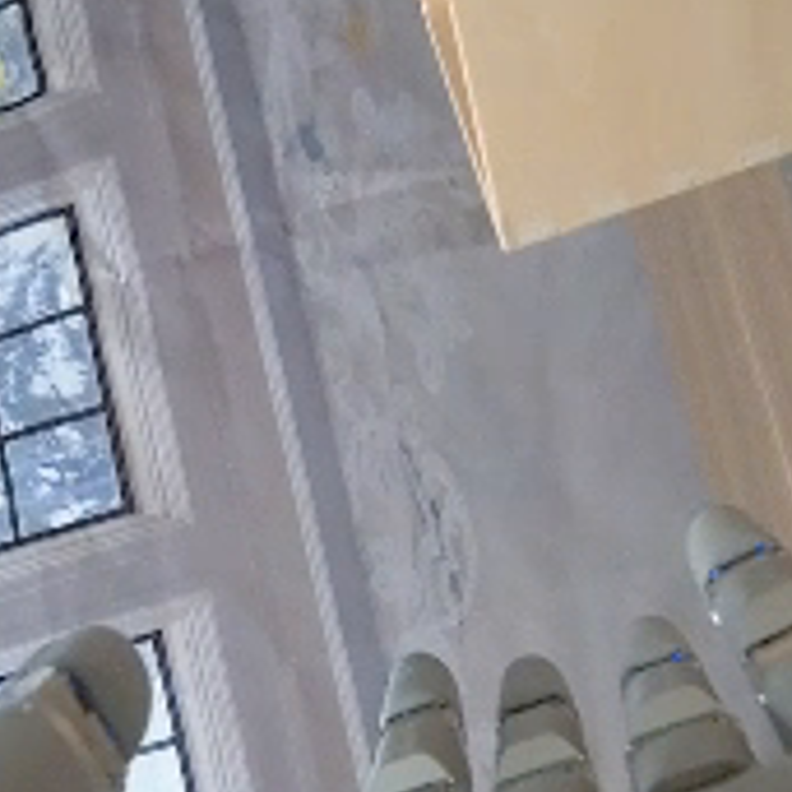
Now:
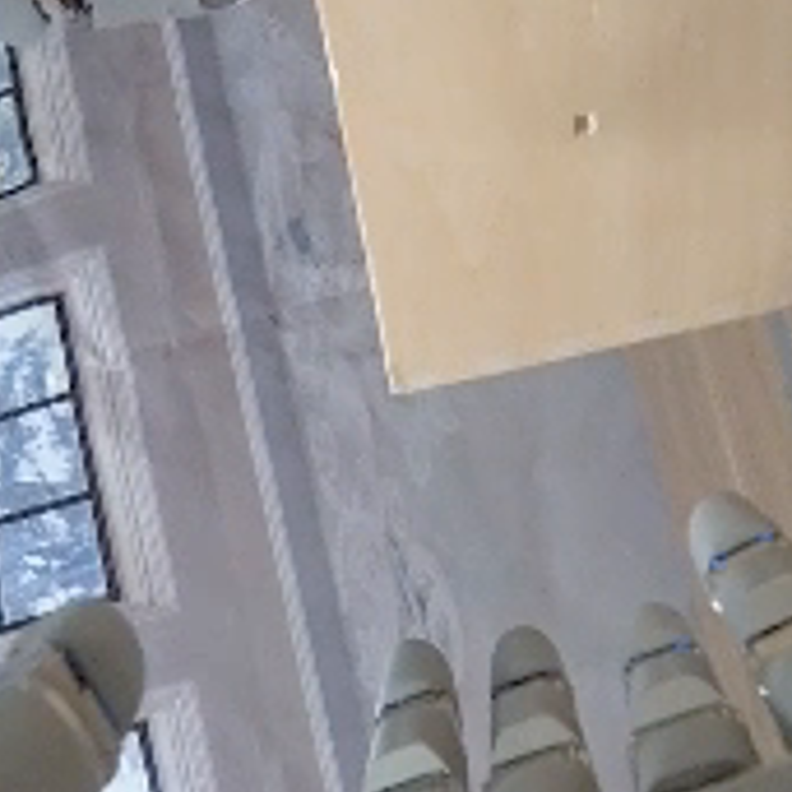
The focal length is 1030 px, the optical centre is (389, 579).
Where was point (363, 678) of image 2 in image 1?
[378, 590]
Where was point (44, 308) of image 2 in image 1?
[55, 220]
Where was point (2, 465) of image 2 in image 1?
[15, 379]
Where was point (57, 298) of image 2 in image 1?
[68, 211]
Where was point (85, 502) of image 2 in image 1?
[99, 415]
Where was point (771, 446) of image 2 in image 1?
[790, 319]
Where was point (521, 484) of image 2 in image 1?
[535, 391]
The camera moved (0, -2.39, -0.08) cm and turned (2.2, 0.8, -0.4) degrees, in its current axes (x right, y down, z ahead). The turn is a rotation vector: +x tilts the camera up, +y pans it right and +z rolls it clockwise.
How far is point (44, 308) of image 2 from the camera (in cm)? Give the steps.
In image 1: (55, 220)
Lens distortion: small, but non-square pixels can throw off triangulation
Estimated depth: about 59.4 cm
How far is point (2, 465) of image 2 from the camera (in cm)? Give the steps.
In image 1: (15, 379)
Lens distortion: small, but non-square pixels can throw off triangulation
Estimated depth: about 58.9 cm
